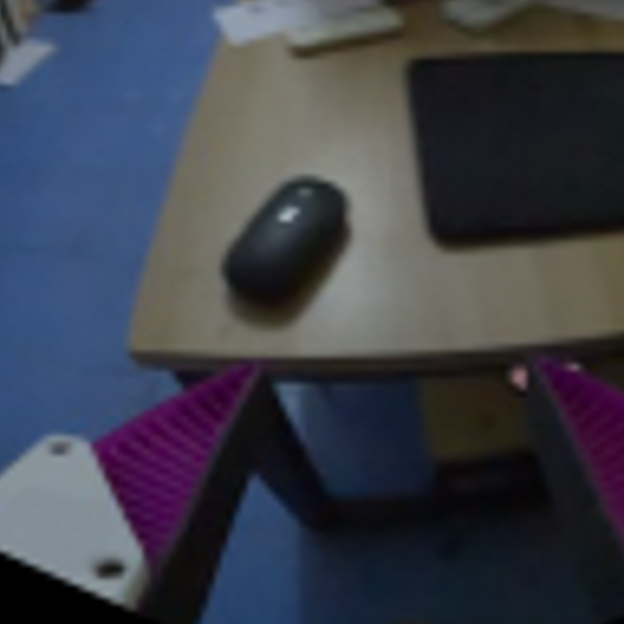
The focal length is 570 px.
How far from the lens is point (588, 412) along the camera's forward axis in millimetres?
117

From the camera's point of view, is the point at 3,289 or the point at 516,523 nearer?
the point at 516,523

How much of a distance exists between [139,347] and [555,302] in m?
0.26

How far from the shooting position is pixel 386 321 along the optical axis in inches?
13.54

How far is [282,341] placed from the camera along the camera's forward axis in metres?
0.34

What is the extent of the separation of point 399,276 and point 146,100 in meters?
1.62

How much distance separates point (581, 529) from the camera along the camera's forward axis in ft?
0.31

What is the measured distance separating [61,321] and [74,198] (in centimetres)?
41.9

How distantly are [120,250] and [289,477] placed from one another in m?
0.89

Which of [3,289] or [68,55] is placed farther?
[68,55]

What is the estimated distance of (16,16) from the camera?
6.633ft

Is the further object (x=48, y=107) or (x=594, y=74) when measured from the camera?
(x=48, y=107)

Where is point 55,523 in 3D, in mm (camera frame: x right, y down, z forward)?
(-43, 39, 83)

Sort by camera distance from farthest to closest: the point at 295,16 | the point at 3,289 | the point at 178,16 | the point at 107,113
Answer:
the point at 178,16 → the point at 107,113 → the point at 3,289 → the point at 295,16

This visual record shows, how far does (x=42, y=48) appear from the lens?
2025mm

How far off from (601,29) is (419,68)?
0.763 feet

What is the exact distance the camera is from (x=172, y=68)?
1.81 m

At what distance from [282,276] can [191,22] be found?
6.646ft

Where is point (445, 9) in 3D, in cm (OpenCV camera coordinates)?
(13.5, -30.7, 51.3)

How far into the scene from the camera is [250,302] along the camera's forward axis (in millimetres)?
362

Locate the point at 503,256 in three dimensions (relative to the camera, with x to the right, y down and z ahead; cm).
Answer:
(12.5, -3.3, 35.8)

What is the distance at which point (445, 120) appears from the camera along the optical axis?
425 mm

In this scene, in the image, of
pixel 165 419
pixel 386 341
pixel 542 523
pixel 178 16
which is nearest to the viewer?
pixel 165 419
